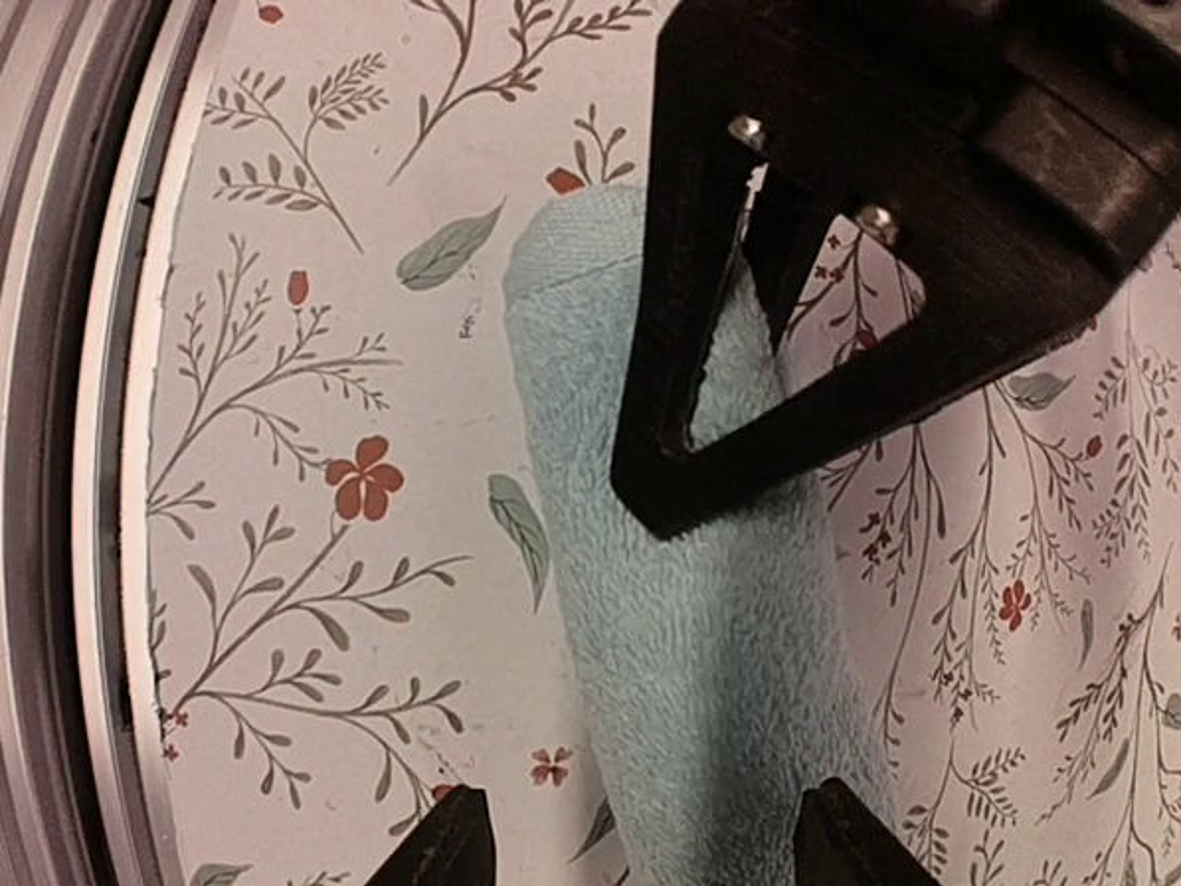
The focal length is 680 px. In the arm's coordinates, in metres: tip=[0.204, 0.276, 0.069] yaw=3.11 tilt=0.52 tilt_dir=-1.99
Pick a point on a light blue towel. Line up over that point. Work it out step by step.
Light blue towel: at (719, 687)
Going straight down, the gripper lands at: (624, 775)
Gap right in the picture ≈ 0.014 m
Gap up in the picture ≈ 0.017 m
Picture right, in the arm's axes = (cos(yaw), sin(yaw)) = (cos(3.11), sin(3.11)) = (-1.000, 0.032)
Picture up, in the arm's axes = (-sin(yaw), cos(yaw)) = (-0.032, -1.000)
Move = gap right × picture right + gap up × picture up = 0.014 × (-1.000, 0.032) + 0.017 × (-0.032, -1.000) = (-0.015, -0.017) m
New position = tip + move = (0.204, 0.276) + (-0.015, -0.017) = (0.189, 0.259) m
Length of the move = √((-0.015)² + (-0.017)²) = 0.023 m
Lined up already (within 0.02 m)? 0.023 ≥ 0.02, so no
